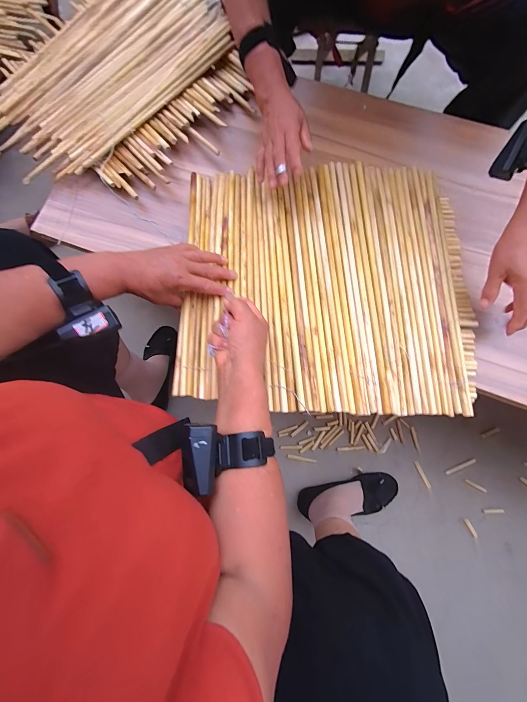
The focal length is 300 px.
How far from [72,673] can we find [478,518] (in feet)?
2.79

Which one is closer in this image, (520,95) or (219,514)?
(219,514)

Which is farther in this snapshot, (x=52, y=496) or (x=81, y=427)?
(x=81, y=427)

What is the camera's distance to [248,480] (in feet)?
0.99

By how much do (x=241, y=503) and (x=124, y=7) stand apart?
972 mm

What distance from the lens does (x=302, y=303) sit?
0.47 m

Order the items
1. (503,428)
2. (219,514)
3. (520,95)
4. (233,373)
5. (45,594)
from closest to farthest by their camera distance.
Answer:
(45,594) < (219,514) < (233,373) < (520,95) < (503,428)

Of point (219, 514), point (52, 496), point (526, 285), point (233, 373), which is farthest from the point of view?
point (526, 285)

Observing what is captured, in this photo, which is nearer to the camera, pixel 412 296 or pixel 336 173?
pixel 412 296

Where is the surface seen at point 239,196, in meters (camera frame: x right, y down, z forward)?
(-0.044, -0.284, 0.552)

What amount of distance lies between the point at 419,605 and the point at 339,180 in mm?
626

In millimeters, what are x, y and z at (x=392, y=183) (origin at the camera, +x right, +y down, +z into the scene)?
(232, -301, 540)

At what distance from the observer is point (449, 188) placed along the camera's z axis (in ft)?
1.82

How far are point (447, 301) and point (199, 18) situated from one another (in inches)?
29.20

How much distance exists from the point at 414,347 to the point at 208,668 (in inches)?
17.12

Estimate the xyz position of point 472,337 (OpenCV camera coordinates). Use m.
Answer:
(0.334, -0.021, 0.480)

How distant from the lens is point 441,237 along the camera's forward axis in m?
0.52

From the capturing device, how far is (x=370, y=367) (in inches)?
17.73

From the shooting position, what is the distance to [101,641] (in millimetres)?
149

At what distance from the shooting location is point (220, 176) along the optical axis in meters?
0.57

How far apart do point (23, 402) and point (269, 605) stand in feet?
0.86

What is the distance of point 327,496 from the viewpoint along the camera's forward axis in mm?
641

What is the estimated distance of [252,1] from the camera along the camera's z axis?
1.482 feet
